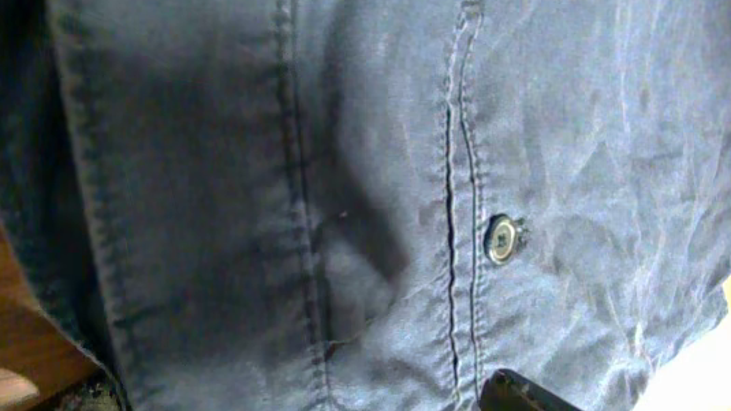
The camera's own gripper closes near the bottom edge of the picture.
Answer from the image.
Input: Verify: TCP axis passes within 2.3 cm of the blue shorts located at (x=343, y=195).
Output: no
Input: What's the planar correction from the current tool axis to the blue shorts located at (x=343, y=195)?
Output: right: 1.0 cm, up: 3.7 cm
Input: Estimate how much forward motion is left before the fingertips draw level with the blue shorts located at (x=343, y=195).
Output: around 2.2 cm
